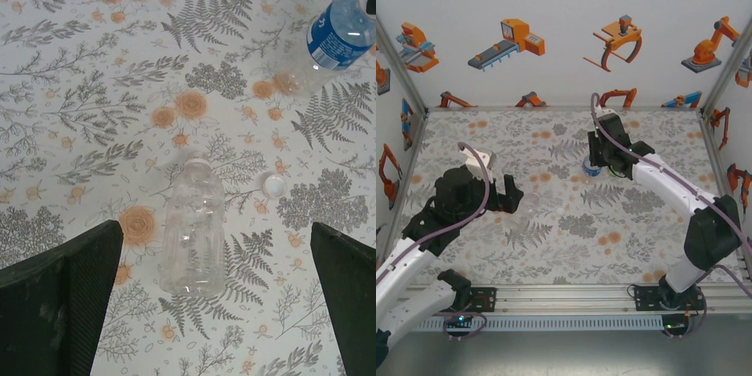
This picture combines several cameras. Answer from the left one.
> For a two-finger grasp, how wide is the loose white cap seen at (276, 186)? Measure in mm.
Measured across, the loose white cap seen at (276, 186) comes to 32 millimeters.
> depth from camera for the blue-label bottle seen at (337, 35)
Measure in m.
Measured from the camera, the blue-label bottle seen at (337, 35) is 0.318 meters away.
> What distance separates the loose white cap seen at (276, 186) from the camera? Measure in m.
The z-distance from the camera to the loose white cap seen at (276, 186) is 0.392 meters.
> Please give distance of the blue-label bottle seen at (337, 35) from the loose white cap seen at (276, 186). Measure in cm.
The distance from the blue-label bottle seen at (337, 35) to the loose white cap seen at (276, 186) is 18.0 centimeters.
